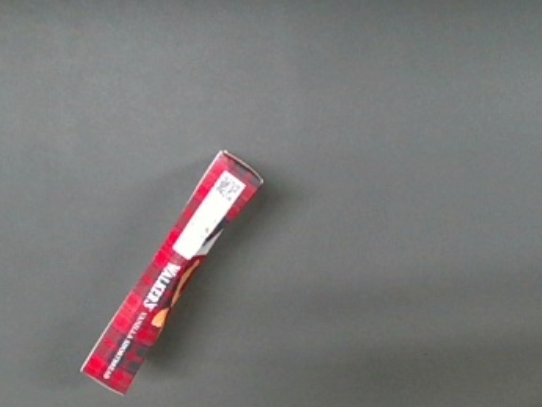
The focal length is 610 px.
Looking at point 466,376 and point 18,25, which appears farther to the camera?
point 466,376

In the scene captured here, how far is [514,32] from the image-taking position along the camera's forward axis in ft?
1.837

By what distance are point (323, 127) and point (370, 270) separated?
138 millimetres

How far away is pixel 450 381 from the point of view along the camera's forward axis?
22.91 inches

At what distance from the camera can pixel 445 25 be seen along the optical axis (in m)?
0.556

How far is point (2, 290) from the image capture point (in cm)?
54.8

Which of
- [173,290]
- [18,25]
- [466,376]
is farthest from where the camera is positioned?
[466,376]

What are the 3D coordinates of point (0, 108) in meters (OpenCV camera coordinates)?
(-0.241, -0.084, 0.538)

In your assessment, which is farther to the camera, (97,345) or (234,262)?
(234,262)

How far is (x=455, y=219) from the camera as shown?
569 millimetres

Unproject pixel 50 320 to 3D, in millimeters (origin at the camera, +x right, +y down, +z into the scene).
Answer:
(-206, 109, 553)

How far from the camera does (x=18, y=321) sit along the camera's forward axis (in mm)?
551

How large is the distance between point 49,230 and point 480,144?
0.400 meters

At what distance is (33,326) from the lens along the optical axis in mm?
552

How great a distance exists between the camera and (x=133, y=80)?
543 millimetres

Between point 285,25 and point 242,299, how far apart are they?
9.79 inches

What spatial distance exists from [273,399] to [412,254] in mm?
192

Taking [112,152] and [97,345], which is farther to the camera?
[112,152]

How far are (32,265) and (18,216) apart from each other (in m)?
0.046

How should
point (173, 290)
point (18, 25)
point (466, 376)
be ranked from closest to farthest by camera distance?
1. point (173, 290)
2. point (18, 25)
3. point (466, 376)

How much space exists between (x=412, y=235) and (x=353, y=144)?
101mm

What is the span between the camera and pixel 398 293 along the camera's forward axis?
0.571 metres

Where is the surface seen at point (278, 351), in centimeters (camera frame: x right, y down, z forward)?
(0.7, 14.1, 56.8)
